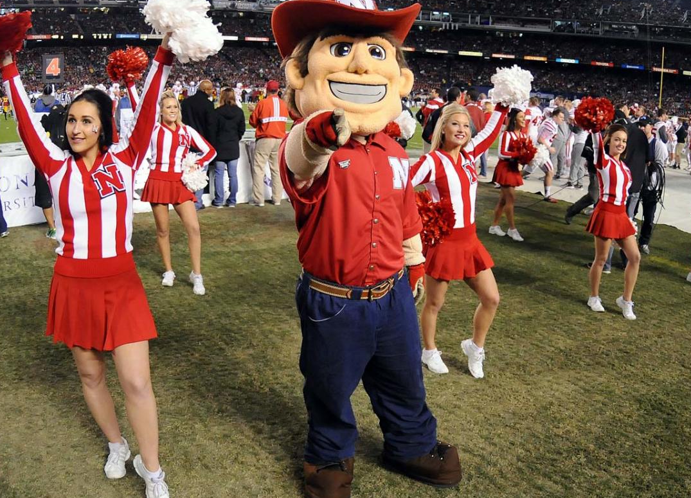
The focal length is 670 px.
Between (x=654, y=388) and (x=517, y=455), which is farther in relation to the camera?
(x=654, y=388)

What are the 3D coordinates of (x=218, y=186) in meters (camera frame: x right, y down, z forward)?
(-1.80, -0.89, 9.49)

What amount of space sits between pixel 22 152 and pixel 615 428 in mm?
8938

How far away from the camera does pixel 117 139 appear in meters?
3.19

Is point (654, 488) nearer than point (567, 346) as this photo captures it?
Yes

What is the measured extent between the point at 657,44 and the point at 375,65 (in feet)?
135

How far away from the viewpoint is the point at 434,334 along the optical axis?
16.0 ft

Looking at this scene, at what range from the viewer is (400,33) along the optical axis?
291 cm

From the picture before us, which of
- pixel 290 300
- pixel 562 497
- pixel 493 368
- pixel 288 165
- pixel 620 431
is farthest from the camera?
pixel 290 300

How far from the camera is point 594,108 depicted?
5.41 meters

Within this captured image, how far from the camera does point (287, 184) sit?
8.51 feet

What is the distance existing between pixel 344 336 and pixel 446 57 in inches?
1776

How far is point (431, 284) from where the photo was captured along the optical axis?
4380 millimetres

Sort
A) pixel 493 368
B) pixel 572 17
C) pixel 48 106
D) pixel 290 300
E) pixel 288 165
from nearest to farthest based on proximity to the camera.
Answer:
pixel 288 165, pixel 493 368, pixel 290 300, pixel 48 106, pixel 572 17

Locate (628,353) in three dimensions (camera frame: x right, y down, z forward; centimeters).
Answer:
(207, 76, 486)

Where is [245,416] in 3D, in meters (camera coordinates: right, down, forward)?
(-0.57, 0.95, 3.80)

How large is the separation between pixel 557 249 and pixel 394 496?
5398 mm

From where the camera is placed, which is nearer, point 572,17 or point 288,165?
point 288,165

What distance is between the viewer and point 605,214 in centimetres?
568

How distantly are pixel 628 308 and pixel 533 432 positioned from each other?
241 cm

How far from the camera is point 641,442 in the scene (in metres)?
3.61

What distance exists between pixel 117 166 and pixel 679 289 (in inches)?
219

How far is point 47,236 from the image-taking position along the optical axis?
302 inches
